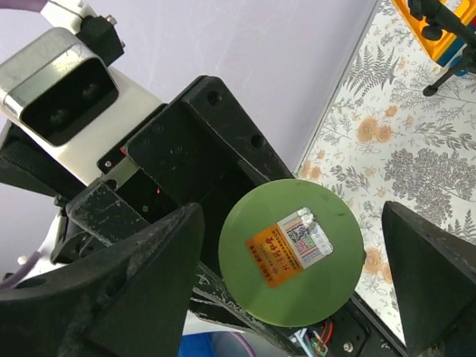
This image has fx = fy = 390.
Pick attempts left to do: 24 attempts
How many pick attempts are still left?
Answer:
There are 24 attempts left to do.
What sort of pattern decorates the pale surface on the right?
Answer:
Flowers and leaves
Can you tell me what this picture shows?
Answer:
A round green object with an orange and white label sits near the dark gripper fingers, with black and white equipment beside it and a floral-patterned surface behind.
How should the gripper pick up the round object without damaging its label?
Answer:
Hold it gently by its outer rim and keep the fingers off the sticker.
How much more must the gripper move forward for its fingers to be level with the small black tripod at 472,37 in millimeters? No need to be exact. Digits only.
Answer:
318
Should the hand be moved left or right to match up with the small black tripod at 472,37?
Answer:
right
